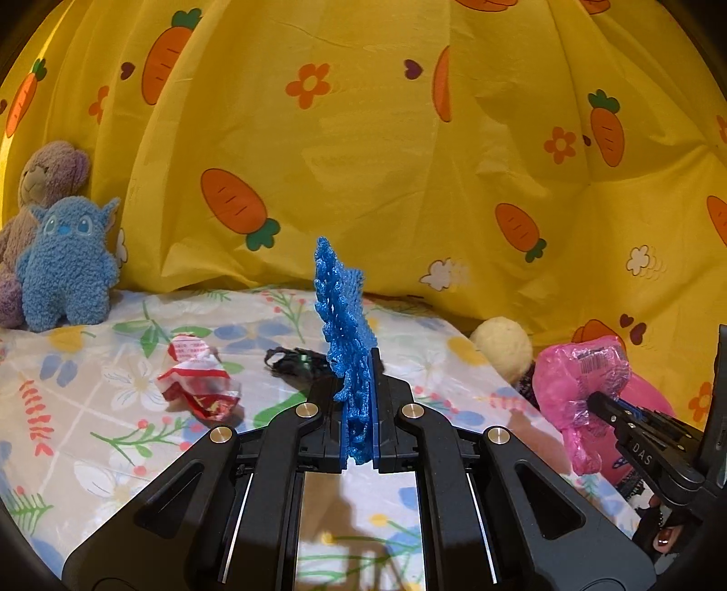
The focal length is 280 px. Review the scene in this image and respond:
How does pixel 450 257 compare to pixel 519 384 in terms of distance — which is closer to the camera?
pixel 450 257

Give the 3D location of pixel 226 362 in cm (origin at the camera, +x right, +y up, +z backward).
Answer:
(-16.0, -8.6, -29.6)

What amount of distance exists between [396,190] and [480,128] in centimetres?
26.5

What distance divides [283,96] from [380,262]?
0.32 metres

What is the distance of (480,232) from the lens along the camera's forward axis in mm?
510

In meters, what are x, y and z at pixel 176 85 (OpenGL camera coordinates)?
(-0.235, 0.260, -0.219)

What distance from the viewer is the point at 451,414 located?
0.945ft

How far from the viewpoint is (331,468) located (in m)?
0.06

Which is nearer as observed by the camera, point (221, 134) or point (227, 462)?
point (227, 462)

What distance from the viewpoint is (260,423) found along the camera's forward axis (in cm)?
23.0

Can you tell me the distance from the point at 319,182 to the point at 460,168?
251 mm

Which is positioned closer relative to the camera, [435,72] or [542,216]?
[435,72]

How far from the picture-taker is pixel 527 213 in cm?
50.0

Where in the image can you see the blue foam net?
(343,318)

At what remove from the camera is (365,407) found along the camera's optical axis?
8.4 centimetres

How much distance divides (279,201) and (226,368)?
0.882 ft

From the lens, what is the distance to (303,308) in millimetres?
429

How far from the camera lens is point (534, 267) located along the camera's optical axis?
1.839 ft
